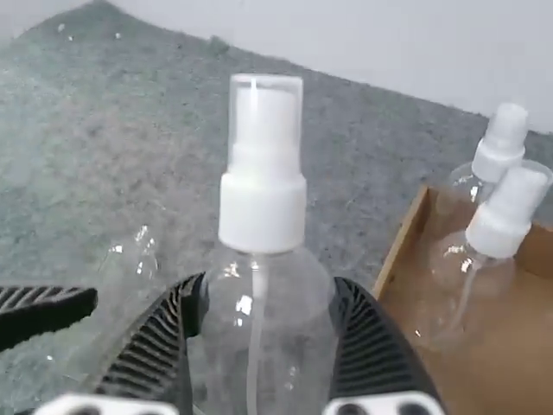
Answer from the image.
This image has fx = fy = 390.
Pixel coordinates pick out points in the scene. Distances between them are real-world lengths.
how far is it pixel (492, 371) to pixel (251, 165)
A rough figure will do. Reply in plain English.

The distance of pixel (492, 371) from pixel (251, 165) is about 0.24 metres.

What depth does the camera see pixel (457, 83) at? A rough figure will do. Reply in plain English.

Pixel (457, 83) has a depth from the camera of 0.40 metres.

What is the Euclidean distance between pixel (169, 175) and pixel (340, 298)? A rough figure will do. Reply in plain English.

In the real scene, pixel (169, 175) and pixel (340, 298) are separated by 0.29 metres, point to point.

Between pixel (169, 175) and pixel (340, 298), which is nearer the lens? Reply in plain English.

Of the two, pixel (340, 298) and pixel (169, 175), the one nearest the camera is pixel (340, 298).

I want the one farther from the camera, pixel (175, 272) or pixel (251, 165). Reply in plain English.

Measured from the camera, the farther of pixel (175, 272) and pixel (251, 165) is pixel (175, 272).

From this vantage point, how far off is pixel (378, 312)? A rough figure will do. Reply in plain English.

The distance from the camera to pixel (378, 312) is 0.10 metres.

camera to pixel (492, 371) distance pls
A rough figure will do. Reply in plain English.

By my estimate, pixel (492, 371) is 0.25 metres from the camera.

